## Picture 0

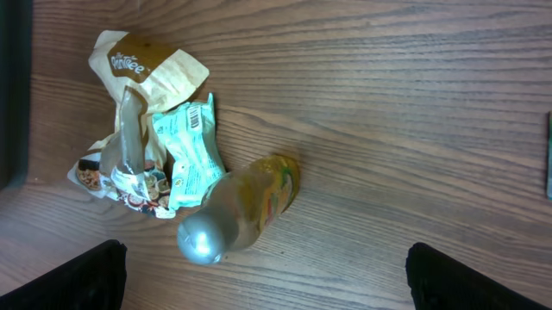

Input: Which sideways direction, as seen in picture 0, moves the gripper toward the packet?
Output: left
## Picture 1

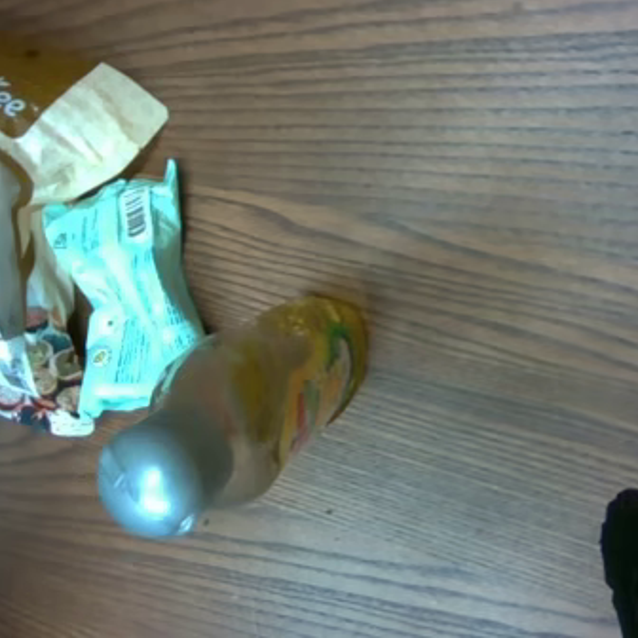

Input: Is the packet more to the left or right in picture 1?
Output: left
